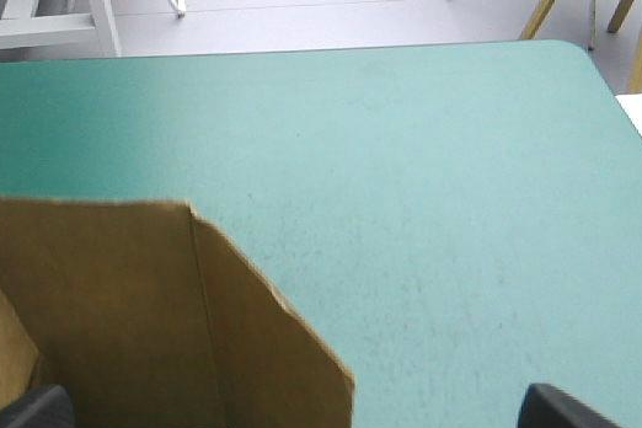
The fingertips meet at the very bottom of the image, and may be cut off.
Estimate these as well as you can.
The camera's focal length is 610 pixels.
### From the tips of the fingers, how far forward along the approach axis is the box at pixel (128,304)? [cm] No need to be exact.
17

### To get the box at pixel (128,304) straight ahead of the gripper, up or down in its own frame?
down

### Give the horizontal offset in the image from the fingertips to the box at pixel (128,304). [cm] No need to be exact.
8 to the left

